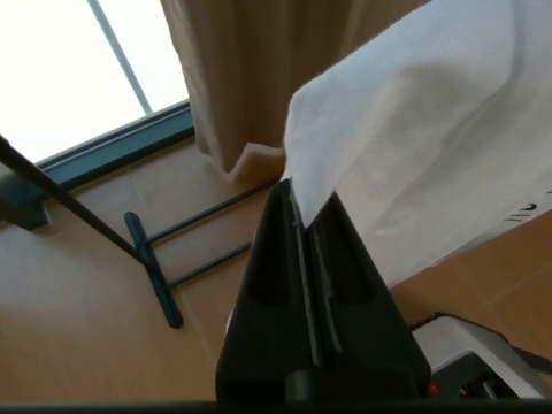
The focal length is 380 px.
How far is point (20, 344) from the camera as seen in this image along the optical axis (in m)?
1.072

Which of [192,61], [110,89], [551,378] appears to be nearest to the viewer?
[192,61]

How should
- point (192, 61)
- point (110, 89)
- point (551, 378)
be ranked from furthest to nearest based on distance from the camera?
point (110, 89) > point (551, 378) > point (192, 61)

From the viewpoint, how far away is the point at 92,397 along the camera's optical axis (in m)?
1.031

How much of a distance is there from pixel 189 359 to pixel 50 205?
67.6 centimetres

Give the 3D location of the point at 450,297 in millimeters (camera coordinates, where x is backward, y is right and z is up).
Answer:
(-1162, 529, -275)

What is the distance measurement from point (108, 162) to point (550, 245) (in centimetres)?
145.8

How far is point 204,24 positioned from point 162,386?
93.2 centimetres

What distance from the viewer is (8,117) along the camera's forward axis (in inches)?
39.05

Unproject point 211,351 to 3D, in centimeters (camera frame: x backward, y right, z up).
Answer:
(-108.7, -19.0, -41.5)

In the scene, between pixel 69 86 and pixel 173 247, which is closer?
pixel 69 86

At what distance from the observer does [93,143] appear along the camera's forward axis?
4.050 ft

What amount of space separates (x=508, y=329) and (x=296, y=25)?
1.054 meters

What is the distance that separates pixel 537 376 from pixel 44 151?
4.845 feet

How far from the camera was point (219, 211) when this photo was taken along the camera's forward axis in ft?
4.014

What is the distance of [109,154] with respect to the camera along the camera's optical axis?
1236 mm

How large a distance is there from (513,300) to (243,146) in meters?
0.965

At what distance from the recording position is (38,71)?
0.925 meters

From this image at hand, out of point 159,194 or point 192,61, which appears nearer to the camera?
point 192,61

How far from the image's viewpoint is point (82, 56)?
954 millimetres

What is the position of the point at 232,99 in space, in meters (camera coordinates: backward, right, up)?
(-0.989, -0.116, 0.283)

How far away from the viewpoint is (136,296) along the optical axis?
3.704 feet
